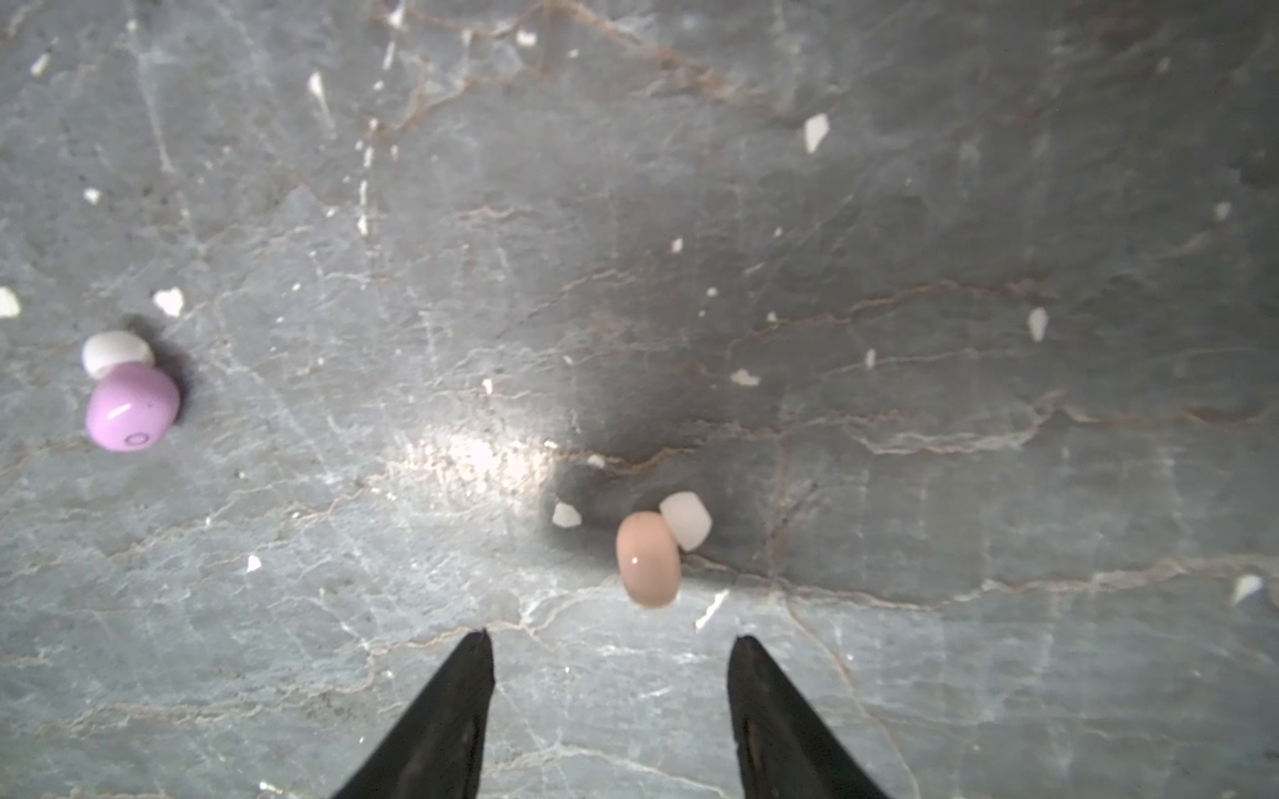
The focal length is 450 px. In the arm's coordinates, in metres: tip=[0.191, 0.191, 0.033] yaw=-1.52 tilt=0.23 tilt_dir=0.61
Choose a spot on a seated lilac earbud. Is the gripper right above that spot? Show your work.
Seated lilac earbud: at (135, 401)
Where the gripper would land: (629, 588)
Offset right in the image ≈ -0.120 m
Offset up in the image ≈ 0.044 m
Image right, in the arm's axes = (cos(yaw), sin(yaw)) = (cos(-1.52), sin(-1.52)) = (0.051, -0.999)
Image up, in the arm's axes = (-sin(yaw), cos(yaw)) = (0.999, 0.051)
Move = offset right × image right + offset up × image up = -0.120 × (0.051, -0.999) + 0.044 × (0.999, 0.051) = (0.038, 0.122) m
Target = tip + move = (0.191, 0.191) + (0.038, 0.122) = (0.229, 0.313) m
Length of the move = √(0.038² + 0.122²) = 0.128 m
Lined up (within 0.02 m)? 0.128 ≥ 0.02, so no
